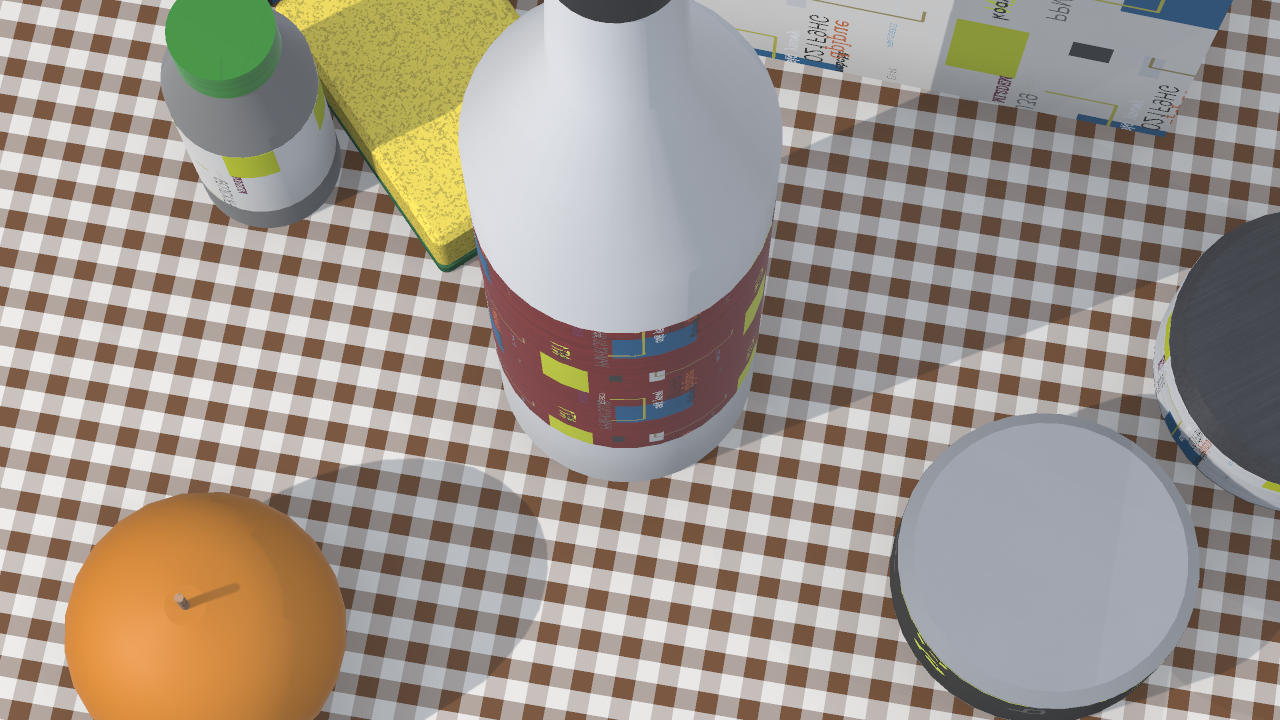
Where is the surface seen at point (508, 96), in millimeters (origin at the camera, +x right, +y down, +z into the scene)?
(-29, -59, 602)

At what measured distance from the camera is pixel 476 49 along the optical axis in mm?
809

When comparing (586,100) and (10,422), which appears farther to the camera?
(10,422)

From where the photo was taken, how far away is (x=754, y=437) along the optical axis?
2.636ft

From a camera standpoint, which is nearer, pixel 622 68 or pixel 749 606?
pixel 622 68

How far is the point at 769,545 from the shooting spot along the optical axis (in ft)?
2.606

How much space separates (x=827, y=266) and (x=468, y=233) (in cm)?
11.0

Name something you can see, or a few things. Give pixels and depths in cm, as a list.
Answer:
- can [1043, 567]: 75.6 cm

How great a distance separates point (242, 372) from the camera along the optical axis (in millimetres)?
810

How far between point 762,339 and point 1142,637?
146mm

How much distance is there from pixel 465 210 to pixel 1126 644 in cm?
22.8

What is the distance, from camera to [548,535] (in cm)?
79.5

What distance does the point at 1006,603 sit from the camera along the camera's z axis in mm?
753

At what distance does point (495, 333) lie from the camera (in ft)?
2.421

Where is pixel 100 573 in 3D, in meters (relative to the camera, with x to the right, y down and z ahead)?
(-0.145, 0.058, 0.729)

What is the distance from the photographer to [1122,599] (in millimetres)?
754

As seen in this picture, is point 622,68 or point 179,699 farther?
point 179,699

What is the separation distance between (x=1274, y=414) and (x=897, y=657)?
0.421ft
